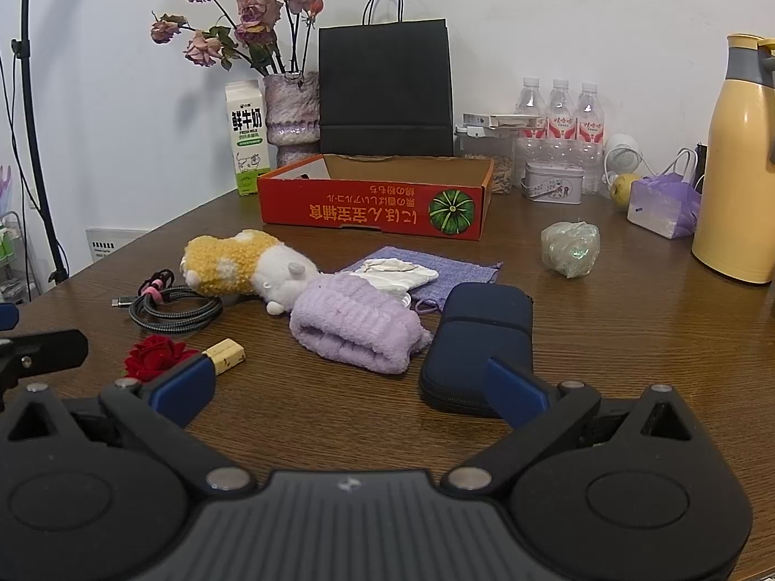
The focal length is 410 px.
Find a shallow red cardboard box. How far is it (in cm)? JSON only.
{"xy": [400, 195], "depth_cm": 51.1}
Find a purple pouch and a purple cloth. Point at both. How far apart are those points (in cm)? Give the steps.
Purple pouch: pixel (664, 205), depth ≈ 47.6 cm
Purple cloth: pixel (344, 320), depth ≈ 27.4 cm
Offset in the image plane ≈ 48.4 cm
Depth offset = 47.6 − 27.4 = 20.2 cm
Straight-line distance = √(offset in the image plane² + depth offset²) = √(48.4² + 20.2²) = 52.4 cm
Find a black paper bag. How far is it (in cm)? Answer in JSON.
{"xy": [384, 78], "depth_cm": 69.2}
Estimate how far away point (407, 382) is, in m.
0.265
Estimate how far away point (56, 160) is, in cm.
117.3
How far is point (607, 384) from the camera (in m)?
0.237
